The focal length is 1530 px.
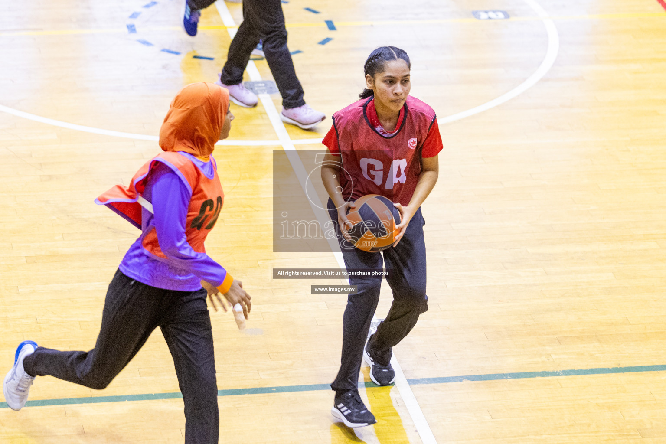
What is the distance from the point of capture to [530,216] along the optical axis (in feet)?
36.4

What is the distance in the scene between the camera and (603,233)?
10.8 m

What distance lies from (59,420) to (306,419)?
125 centimetres

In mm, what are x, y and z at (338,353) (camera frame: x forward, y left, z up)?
(8695, -31, -749)

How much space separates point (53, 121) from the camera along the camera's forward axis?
12.5 meters

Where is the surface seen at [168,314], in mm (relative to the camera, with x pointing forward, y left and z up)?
(6582, 708, -399)

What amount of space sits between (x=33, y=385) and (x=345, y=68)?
24.2ft

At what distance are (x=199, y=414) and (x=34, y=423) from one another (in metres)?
1.37

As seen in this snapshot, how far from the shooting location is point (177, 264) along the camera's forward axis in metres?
6.15

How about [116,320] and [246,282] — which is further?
[246,282]

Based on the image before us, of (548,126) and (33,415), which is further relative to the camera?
(548,126)

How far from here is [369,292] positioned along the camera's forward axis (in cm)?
726

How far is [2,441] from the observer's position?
287 inches

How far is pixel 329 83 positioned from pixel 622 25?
432 centimetres

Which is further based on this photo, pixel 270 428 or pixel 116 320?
pixel 270 428

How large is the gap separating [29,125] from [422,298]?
18.8 ft

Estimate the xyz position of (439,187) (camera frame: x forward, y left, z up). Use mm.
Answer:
(11641, -814, 266)

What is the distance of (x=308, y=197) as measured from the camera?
37.3 feet

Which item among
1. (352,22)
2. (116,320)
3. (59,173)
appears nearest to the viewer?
(116,320)

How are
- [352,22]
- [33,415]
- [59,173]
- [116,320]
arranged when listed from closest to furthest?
[116,320] → [33,415] → [59,173] → [352,22]

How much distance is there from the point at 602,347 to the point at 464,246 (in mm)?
1810

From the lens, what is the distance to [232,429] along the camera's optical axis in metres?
7.63

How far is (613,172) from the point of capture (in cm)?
1212
